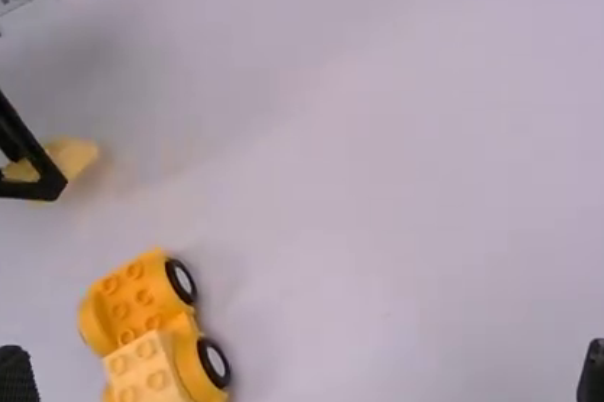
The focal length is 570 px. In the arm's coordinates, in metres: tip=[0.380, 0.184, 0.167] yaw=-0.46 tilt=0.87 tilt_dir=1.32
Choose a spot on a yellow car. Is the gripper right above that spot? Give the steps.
Yellow car: at (158, 356)
Going straight down, the gripper lands at: (408, 393)
Gap right in the picture ~ -0.115 m
Gap up in the picture ~ 0.018 m
Picture right, in the arm's axes = (cos(yaw), sin(yaw)) = (cos(-0.46), sin(-0.46)) = (0.896, -0.444)
Picture up, in the arm's axes = (-sin(yaw), cos(yaw)) = (0.444, 0.896)
Move = gap right * picture right + gap up * picture up = -0.115 * (0.896, -0.444) + 0.018 * (0.444, 0.896) = (-0.095, 0.067) m
Goal = tip + move = (0.380, 0.184) + (-0.095, 0.067) = (0.285, 0.251) m
Distance to move = sqrt((-0.095)**2 + 0.067**2) = 0.116 m
Lined up (within 0.02 m)? 0.116 >= 0.02, so no
